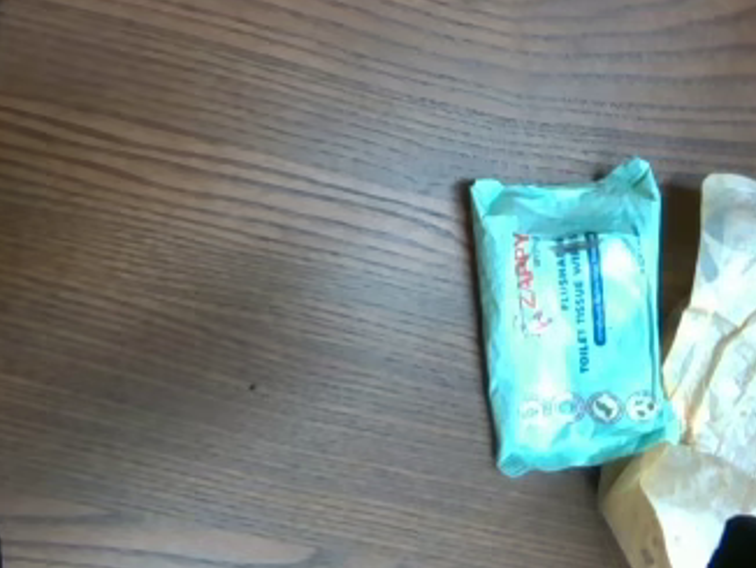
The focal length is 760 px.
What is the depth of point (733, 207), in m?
0.305
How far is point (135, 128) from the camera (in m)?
0.308
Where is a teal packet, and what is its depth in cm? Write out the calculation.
Location: (567, 237)
Edges: (564, 185), (590, 465)
Size in pixels = √((590 − 564)² + (465 − 185)²) = 281 px
True size ≈ 11.9 cm
Depth = focal length × true size ÷ size in pixels = 760 × 11.9 ÷ 281 = 32.2 cm
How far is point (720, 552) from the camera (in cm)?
9.4
